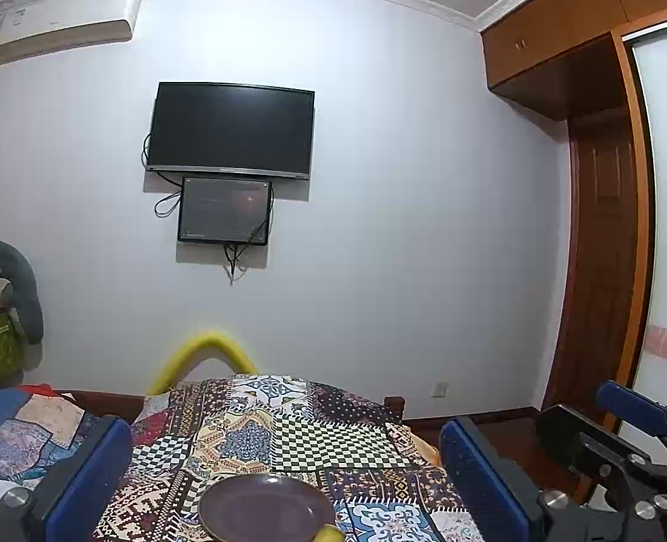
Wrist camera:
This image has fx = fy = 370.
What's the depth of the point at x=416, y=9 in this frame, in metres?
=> 1.80
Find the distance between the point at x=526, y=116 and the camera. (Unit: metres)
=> 2.04
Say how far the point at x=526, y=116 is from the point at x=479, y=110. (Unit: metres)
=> 0.42
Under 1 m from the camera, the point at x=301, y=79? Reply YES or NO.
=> NO.
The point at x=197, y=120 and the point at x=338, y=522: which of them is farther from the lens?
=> point at x=197, y=120
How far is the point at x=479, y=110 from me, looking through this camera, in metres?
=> 1.93
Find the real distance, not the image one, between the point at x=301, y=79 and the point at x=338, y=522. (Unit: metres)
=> 1.80
